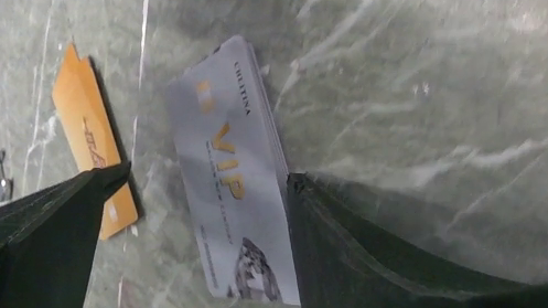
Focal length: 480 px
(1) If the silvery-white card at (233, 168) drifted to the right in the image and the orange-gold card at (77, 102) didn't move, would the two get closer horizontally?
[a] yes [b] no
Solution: b
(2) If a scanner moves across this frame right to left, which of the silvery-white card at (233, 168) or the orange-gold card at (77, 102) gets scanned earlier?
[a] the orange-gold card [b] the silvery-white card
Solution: b
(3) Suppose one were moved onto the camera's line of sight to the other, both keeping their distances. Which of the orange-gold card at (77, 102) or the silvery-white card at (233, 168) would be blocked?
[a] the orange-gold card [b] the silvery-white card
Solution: a
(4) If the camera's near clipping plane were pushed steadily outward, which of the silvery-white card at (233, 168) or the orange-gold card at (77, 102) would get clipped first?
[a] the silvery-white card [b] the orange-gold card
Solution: a
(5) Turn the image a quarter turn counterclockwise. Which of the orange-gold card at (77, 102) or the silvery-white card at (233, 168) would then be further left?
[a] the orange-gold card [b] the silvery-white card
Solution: a
